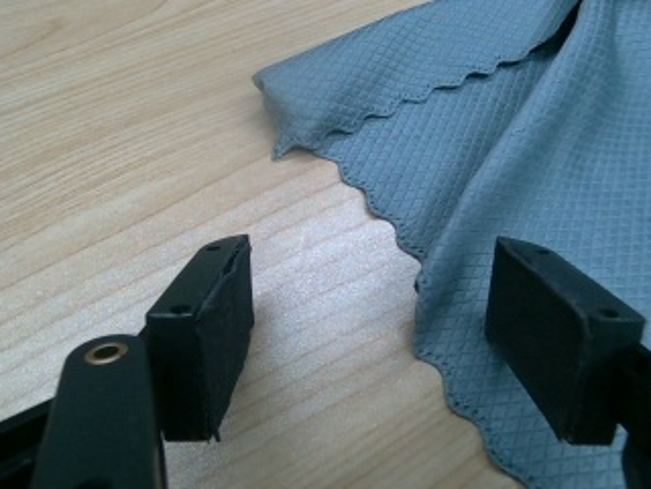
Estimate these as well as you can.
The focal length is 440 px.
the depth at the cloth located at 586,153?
Approximately 11.7 cm
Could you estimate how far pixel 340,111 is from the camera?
Approximately 12.6 cm
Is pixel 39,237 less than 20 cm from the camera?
Yes
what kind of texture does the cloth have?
It has a fine diamond-like grid texture all over.
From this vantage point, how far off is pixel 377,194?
Approximately 12.0 cm
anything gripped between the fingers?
No, nothing is gripped.
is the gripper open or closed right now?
The gripper is open, with a wide gap between its two fingers.
